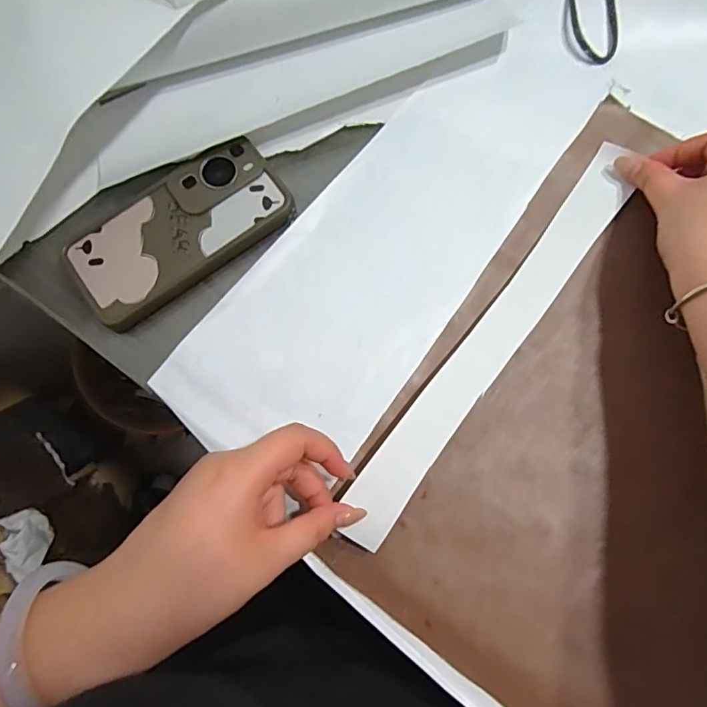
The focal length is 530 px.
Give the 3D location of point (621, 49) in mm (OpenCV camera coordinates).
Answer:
(211, -239, 419)

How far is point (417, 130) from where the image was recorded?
1.347 ft

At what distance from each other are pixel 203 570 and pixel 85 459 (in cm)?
68.7

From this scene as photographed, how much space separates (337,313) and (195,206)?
5.15 inches

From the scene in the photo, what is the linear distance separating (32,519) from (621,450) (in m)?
0.695

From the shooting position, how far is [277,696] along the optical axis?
0.305 meters

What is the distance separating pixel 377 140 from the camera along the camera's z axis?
0.408 meters

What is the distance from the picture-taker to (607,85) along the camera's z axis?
1.348ft

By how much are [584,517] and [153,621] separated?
265mm

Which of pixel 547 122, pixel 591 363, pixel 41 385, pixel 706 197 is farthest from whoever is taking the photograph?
pixel 41 385

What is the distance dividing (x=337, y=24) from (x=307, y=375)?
0.284 meters

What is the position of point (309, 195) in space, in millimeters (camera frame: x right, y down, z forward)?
(-33, -121, 404)

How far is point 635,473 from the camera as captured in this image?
1.168 feet

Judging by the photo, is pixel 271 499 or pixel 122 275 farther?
pixel 122 275

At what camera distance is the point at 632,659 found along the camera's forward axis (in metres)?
0.332

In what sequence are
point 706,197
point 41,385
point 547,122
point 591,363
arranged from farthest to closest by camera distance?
point 41,385 > point 547,122 > point 591,363 > point 706,197

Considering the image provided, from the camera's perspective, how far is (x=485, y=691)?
0.334 metres

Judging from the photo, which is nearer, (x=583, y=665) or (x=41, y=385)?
(x=583, y=665)

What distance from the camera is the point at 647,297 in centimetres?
37.7

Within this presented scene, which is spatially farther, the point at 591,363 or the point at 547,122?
the point at 547,122

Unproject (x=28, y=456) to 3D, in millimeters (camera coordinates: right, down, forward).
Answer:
(-458, 145, 746)

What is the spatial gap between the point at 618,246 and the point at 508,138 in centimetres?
11.8

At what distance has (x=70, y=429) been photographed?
0.877 meters
